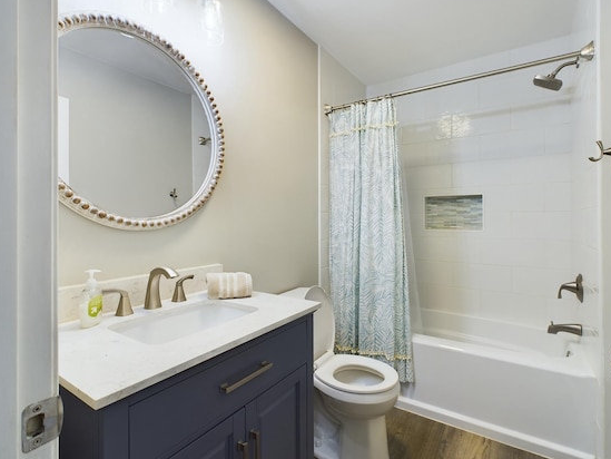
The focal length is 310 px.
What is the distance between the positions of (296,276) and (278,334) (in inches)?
37.7

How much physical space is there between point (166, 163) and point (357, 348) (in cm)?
160

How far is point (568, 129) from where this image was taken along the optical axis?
2.10 meters

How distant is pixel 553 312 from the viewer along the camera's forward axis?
2.18 meters

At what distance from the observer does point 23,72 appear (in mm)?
373

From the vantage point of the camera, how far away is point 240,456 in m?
0.88

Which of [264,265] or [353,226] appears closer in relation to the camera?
[264,265]

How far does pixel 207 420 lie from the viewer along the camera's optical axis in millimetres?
795

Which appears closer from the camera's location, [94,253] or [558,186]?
[94,253]

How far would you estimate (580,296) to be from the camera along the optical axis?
1.77m

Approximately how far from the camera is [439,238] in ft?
8.50

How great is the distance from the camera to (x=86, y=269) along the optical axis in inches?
41.6

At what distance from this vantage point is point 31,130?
1.25ft

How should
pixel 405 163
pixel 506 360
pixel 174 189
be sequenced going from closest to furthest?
1. pixel 174 189
2. pixel 506 360
3. pixel 405 163

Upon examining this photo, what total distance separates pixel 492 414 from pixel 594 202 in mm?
1231

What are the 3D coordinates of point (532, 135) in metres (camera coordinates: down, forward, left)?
(-0.66, 2.21, -1.60)

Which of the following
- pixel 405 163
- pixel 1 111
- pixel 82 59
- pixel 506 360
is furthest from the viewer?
pixel 405 163

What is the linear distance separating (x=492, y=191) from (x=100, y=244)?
8.17 feet

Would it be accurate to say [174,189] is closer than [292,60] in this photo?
Yes

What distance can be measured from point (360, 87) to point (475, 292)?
76.2 inches

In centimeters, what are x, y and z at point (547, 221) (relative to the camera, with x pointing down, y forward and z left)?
(-6, 218, -167)

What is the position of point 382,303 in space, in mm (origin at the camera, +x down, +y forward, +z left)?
(460, 1962, -478)

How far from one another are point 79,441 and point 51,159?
60cm
